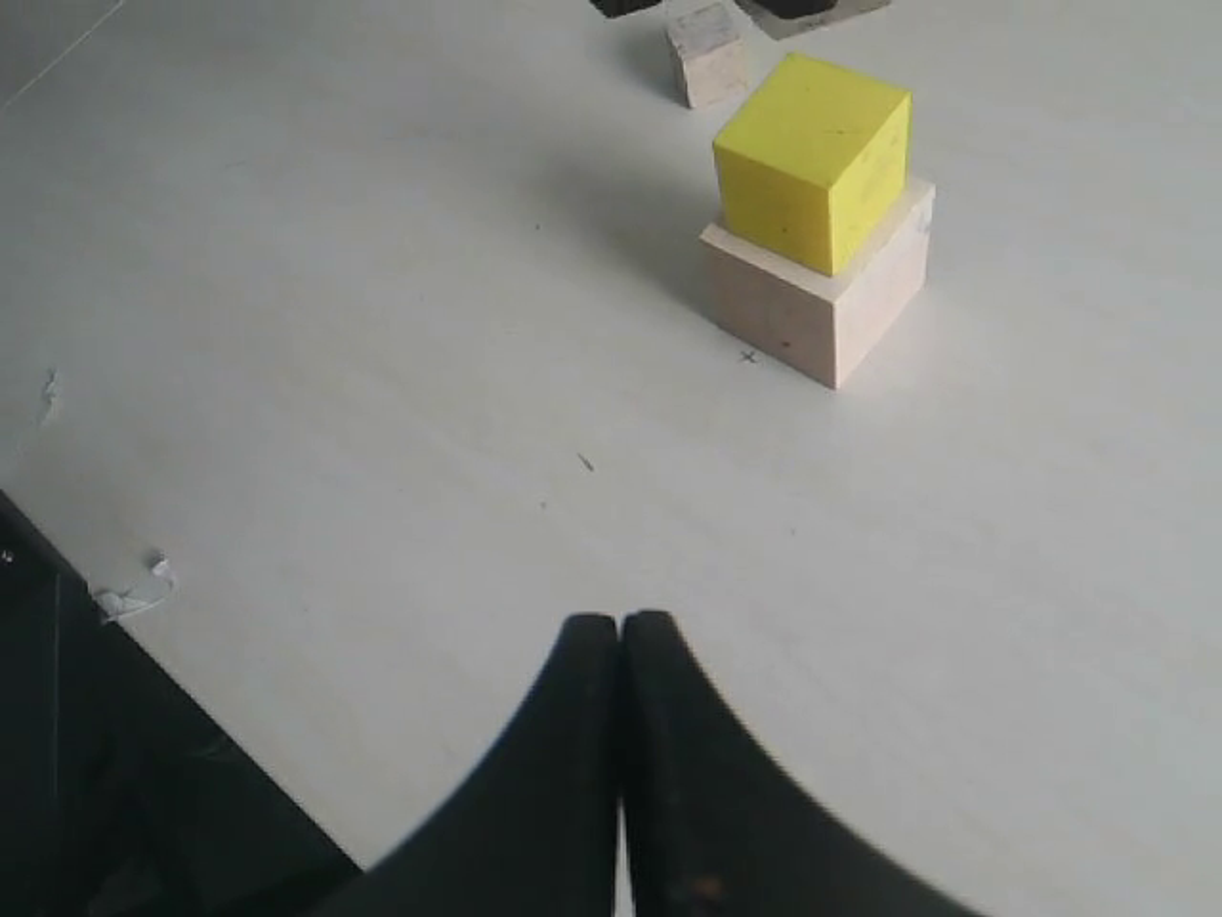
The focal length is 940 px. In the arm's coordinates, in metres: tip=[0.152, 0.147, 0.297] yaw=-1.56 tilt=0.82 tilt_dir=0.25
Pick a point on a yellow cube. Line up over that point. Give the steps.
Yellow cube: at (812, 153)
Going straight down, the gripper lands at: (781, 811)
Gap right in the picture ≈ 0.037 m
Gap up in the picture ≈ 0.247 m
Picture right, in the arm's axes = (cos(yaw), sin(yaw)) = (cos(-1.56), sin(-1.56)) = (0.011, -1.000)
Picture up, in the arm's axes = (-sin(yaw), cos(yaw)) = (1.000, 0.011)
Move = gap right · picture right + gap up · picture up = 0.037 · (0.011, -1.000) + 0.247 · (1.000, 0.011) = (0.247, -0.034) m
Target = tip + move = (0.152, 0.147) + (0.247, -0.034) = (0.399, 0.113) m
Distance to move = √(0.247² + (-0.034)²) = 0.249 m
Lined up already (within 0.02 m)? 0.249 ≥ 0.02, so no
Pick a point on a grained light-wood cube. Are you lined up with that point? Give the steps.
Grained light-wood cube: at (816, 323)
Going straight down, the gripper lands at: (781, 811)
Gap right in the picture ≈ 0.033 m
Gap up in the picture ≈ 0.214 m
Picture right, in the arm's axes = (cos(yaw), sin(yaw)) = (cos(-1.56), sin(-1.56)) = (0.011, -1.000)
Picture up, in the arm's axes = (-sin(yaw), cos(yaw)) = (1.000, 0.011)
Move = gap right · picture right + gap up · picture up = 0.033 · (0.011, -1.000) + 0.214 · (1.000, 0.011) = (0.214, -0.031) m
Target = tip + move = (0.152, 0.147) + (0.214, -0.031) = (0.366, 0.116) m
Distance to move = √(0.214² + (-0.031)²) = 0.216 m
Lined up (within 0.02 m)? 0.216 ≥ 0.02, so no
